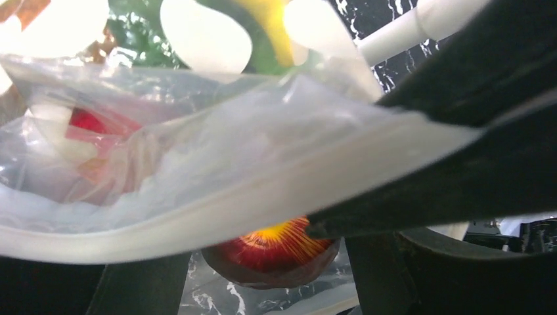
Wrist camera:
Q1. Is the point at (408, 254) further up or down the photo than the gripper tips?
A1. Down

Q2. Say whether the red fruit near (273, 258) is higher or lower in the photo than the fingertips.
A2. Lower

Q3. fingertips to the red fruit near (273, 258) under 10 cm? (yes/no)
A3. Yes

